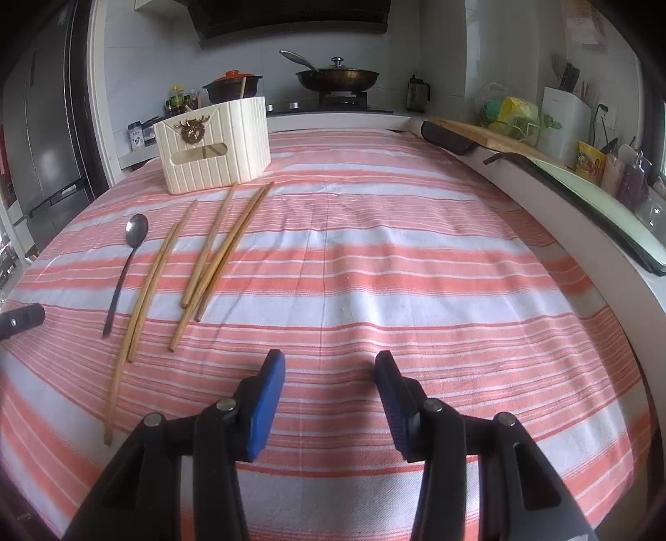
How much more distant from the viewpoint is the spoon seen at x=135, y=233 than the point at x=513, y=437?
=> 177 mm
Which is the closer of the two, the pan seen at x=337, y=76 or the point at x=348, y=218?
=> The point at x=348, y=218
Is it the point at x=420, y=468 or the point at x=394, y=72 that's closer to the camera?
=> The point at x=420, y=468
What is the Euclidean distance between the spoon seen at x=135, y=233 and the point at x=348, y=218?
=> 243 mm
Quick check: how far is the point at x=513, y=437 from the pan seen at x=337, y=76?
=> 996 mm
